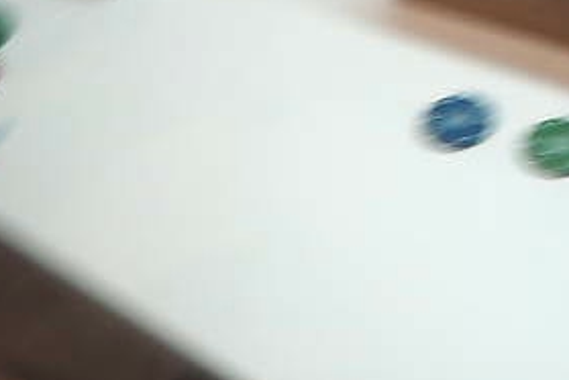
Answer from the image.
If the picture were mirrored horizontally, on which side of the green chip at (565, 148) would the blue chip at (461, 119) show up, left or right? right
After a vertical flip of this frame, where would the green chip at (565, 148) appear: right or left? right
With x growing to the right, is centre_x minus the blue chip at (461, 119)'s x greater than zero? no
